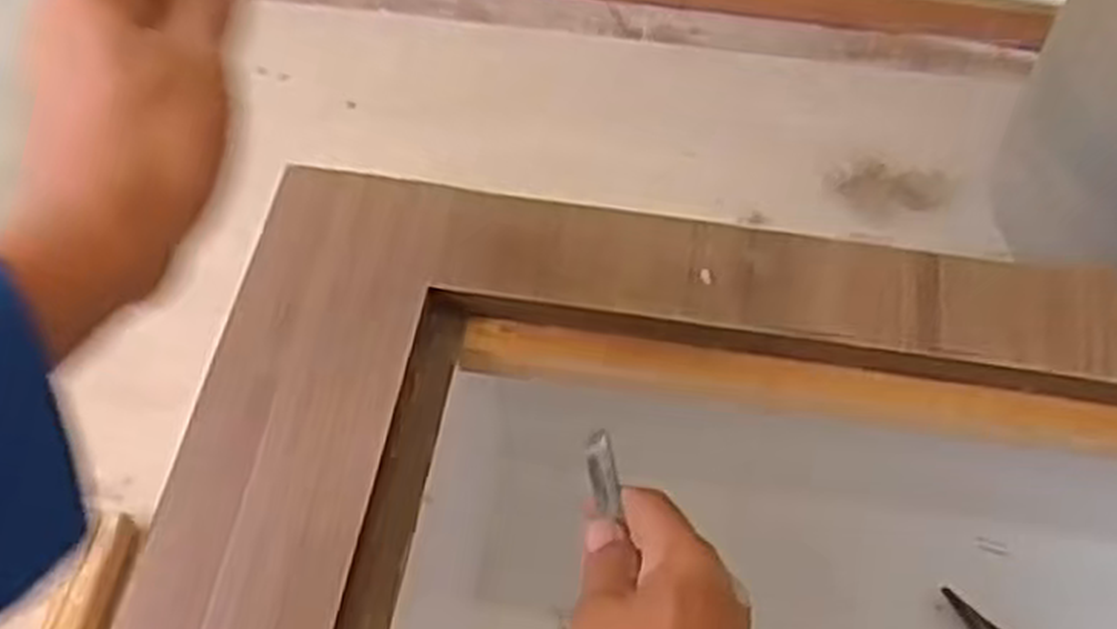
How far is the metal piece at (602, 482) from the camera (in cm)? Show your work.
Opposite edges: (597, 430), (618, 523)
True size ≈ 4.2 cm
Size in pixels = √((618 - 597)² + (523 - 430)²) = 95 px
Focal length ≈ 1090 px
Distance from the camera = focal length · true size / size in pixels = 1090 · 4.2 / 95 = 48.2 cm
